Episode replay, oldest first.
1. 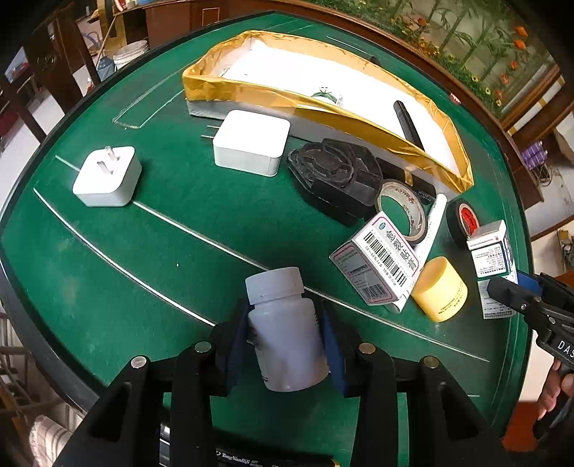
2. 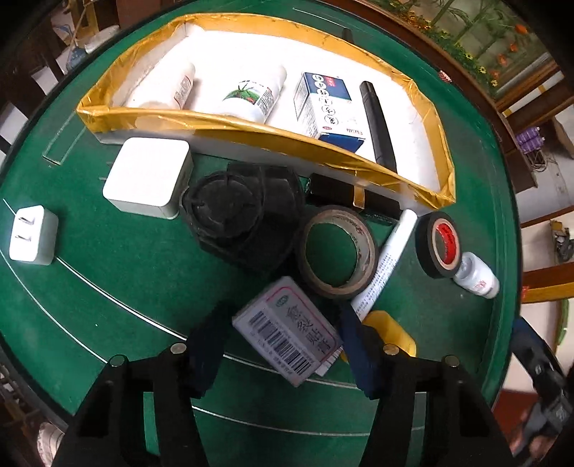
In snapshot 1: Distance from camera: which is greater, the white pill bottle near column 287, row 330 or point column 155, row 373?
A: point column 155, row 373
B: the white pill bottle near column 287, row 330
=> B
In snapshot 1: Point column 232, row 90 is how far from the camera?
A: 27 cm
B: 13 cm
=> B
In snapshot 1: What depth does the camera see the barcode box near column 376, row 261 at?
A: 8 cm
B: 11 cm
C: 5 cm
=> B
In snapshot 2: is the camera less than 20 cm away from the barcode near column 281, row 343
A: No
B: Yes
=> B
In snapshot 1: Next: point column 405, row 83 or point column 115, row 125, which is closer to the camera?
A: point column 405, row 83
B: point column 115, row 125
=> B
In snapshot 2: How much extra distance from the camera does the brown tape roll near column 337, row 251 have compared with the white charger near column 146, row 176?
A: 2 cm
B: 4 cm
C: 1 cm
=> B
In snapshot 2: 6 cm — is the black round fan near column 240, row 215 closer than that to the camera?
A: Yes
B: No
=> B
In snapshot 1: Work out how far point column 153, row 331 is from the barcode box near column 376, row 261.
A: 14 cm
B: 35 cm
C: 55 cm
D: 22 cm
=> A
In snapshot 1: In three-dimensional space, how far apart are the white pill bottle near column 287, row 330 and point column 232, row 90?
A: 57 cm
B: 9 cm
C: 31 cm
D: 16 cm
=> D
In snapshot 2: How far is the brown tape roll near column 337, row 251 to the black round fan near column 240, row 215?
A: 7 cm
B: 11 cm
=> A
